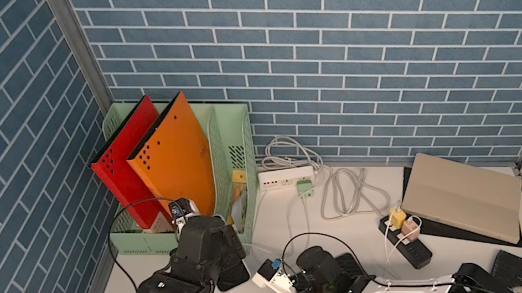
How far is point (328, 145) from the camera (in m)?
1.220
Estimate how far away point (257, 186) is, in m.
1.154
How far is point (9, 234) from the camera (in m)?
0.749
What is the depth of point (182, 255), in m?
0.591
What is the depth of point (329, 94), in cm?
107.8
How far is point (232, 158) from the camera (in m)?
1.129
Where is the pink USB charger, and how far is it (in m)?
(411, 228), 1.000 m
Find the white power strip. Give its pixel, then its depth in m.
(282, 179), 1.149 m
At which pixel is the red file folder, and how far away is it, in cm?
(112, 167), 84.3 cm
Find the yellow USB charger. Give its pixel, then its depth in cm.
(397, 217), 102.4 cm
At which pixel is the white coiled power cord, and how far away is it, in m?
(342, 189), 1.179 m
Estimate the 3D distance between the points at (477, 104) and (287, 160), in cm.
55.3
